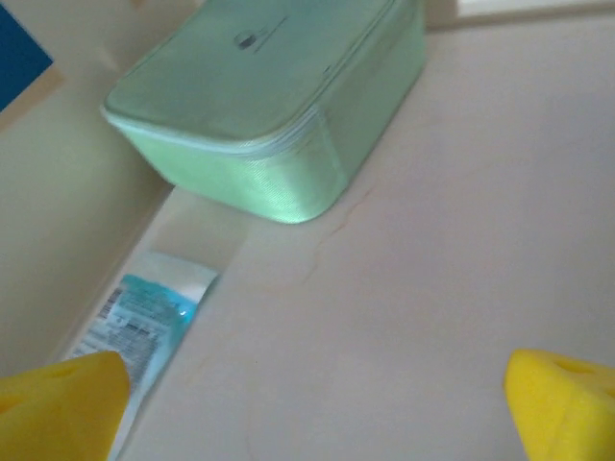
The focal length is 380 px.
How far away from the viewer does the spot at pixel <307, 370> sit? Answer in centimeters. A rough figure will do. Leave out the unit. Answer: 24
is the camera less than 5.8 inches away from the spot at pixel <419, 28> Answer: No.
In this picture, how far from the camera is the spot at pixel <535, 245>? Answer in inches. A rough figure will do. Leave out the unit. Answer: 10
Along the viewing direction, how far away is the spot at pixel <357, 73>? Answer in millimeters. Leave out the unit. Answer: 305
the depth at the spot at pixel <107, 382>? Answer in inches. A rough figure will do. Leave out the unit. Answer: 3
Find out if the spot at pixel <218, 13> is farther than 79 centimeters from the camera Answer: No.
